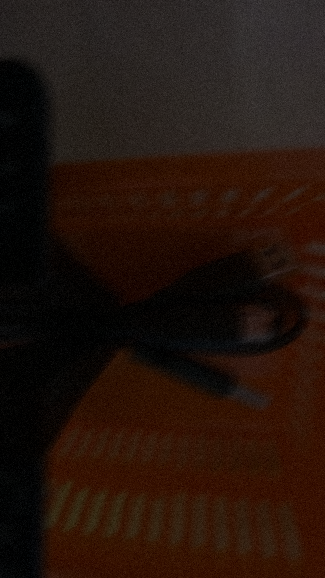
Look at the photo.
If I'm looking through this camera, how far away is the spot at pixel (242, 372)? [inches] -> 5.1 inches.
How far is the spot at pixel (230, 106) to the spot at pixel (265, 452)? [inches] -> 5.4 inches.
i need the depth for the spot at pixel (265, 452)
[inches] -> 4.9 inches.
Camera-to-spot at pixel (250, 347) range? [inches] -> 3.5 inches.
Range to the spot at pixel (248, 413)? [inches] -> 5.3 inches.
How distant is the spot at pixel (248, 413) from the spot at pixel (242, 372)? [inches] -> 0.8 inches.
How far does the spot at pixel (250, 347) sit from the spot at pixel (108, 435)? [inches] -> 3.5 inches.
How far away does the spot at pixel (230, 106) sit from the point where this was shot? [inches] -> 3.9 inches.
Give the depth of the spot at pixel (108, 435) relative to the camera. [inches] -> 5.5 inches.
